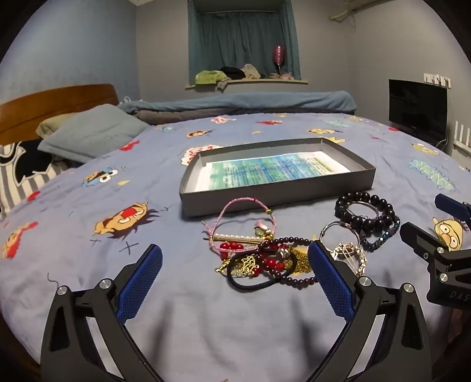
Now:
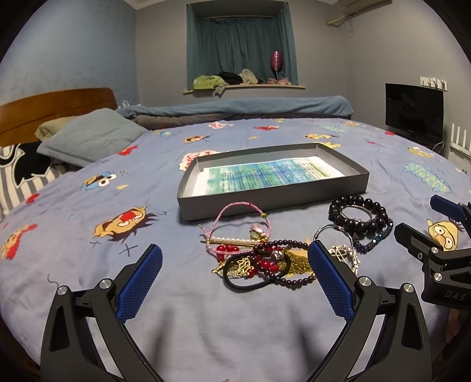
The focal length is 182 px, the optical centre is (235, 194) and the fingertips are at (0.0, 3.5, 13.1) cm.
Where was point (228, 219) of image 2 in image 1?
[232, 215]
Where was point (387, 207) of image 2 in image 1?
[394, 204]
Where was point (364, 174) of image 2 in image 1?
[370, 170]
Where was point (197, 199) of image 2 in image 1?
[200, 194]
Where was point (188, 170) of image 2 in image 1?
[190, 165]
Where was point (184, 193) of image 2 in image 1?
[186, 189]
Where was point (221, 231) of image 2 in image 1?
[225, 227]
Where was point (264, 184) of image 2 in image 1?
[269, 179]
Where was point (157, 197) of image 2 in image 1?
[159, 192]
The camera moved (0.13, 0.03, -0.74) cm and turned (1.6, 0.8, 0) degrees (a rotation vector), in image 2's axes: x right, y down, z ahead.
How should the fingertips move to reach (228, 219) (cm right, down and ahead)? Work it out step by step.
Same point in image 1: (232, 215)
Lens distortion: small
With the camera's turn undone = (232, 215) rotated by (-1.6, -0.8, 0) degrees = (229, 220)
Shift in x = 229 − 228 = 1 px, too small to triangulate
Depth ≈ 23.2 cm
Right of the camera = (x − centre x) × depth ÷ focal length = (228 − 235) × 23.2 ÷ 182 = -0.9 cm
Down from the camera = (y − centre y) × depth ÷ focal length = (219 − 194) × 23.2 ÷ 182 = 3.2 cm
Offset = (right, down, depth) − fingertips = (-0.9, 3.2, 23.2) − (0.0, 3.5, 13.1) = (-0.9, -0.3, 10.1) cm
If I closed now, would that point be between the fingertips? no
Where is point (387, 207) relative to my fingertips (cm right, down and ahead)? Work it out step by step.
Same point in image 1: (394, 204)
Lens distortion: too large to triangulate
Depth ≈ 19.5 cm
Right of the camera ≈ 22.1 cm
Down from the camera ≈ 2.0 cm
Offset = (right, down, depth) − fingertips = (22.1, 2.0, 19.5) − (0.0, 3.5, 13.1) = (22.1, -1.5, 6.4) cm
If I closed now, would that point be between the fingertips? no
